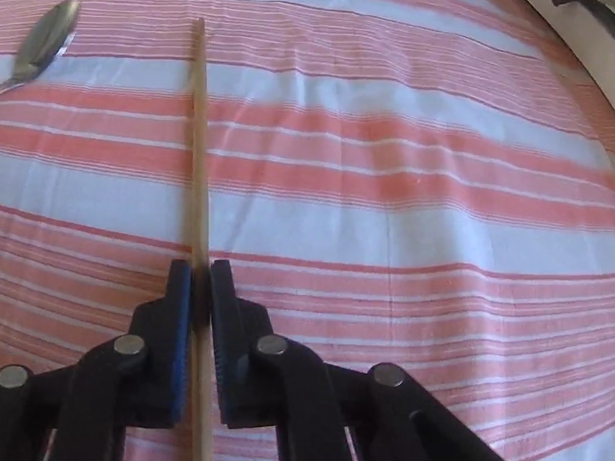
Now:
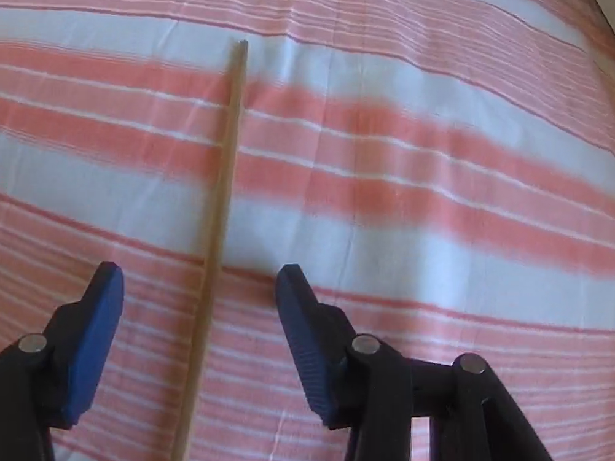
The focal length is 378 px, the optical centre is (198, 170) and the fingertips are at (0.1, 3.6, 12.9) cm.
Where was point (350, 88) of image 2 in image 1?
[358, 106]
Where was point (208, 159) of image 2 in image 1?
[249, 169]
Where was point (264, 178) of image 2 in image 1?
[302, 181]
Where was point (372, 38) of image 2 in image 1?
[368, 68]
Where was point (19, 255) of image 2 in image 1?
[63, 272]
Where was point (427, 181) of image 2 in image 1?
[440, 170]
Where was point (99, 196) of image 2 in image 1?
[147, 209]
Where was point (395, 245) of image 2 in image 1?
[426, 223]
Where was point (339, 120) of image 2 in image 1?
[355, 132]
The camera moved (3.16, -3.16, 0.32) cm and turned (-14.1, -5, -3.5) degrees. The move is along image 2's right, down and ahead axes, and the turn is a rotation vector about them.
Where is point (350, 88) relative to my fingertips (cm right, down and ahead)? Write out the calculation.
In image 1: (358, 106)
Lens distortion: large, but it has little effect on this depth
With the camera's turn undone = (358, 106) rotated by (14.1, 5, 3.5) degrees = (420, 11)
Disparity in y = 11 - 88 = -77 px
Pixels from centre = 11 - 170 = -159 px
Depth = (focal length · move down - pixels from centre · move ahead) / disparity = (378 · (-3.16) - (-159) · 0.32) / (-77) = (-1194.48 - (-50.88)) / (-77) = -1143.6 / (-77) = 14.9 cm
Right of the camera ≈ 6.4 cm
Down from the camera ≈ -3.5 cm
From the fingertips = (right, down, depth) - fingertips = (6.4, -3.5, 14.9) - (0.1, 3.6, 12.9) = (6.3, -7.1, 2.0) cm
Is that point where the fingertips would close? no
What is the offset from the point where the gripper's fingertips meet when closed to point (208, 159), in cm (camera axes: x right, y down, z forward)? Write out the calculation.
In image 1: (249, 169)
Lens distortion: small
With the camera's turn undone = (249, 169) rotated by (14.1, 5, 3.5) degrees = (288, 78)
Disparity in y = 78 - 159 = -81 px
Pixels from centre = 78 - 170 = -92 px
Depth = (focal length · move down - pixels from centre · move ahead) / disparity = (378 · (-3.16) - (-92) · 0.32) / (-81) = (-1194.48 - (-29.44)) / (-81) = -1165.04 / (-81) = 14.4 cm
Right of the camera = (x - centre x) · depth / focal length = (208 - 198) · 14.4 / 378 = 0.4 cm
Down from the camera = (y - centre y) · depth / focal length = (159 - 170) · 14.4 / 378 = -0.4 cm
From the fingertips = (right, down, depth) - fingertips = (0.4, -0.4, 14.4) - (0.1, 3.6, 12.9) = (0.3, -4.0, 1.5) cm
Is that point where the fingertips would close? no
